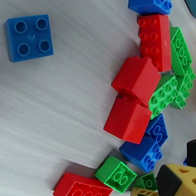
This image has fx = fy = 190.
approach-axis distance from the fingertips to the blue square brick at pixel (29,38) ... 79 mm
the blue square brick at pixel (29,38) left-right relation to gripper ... Left
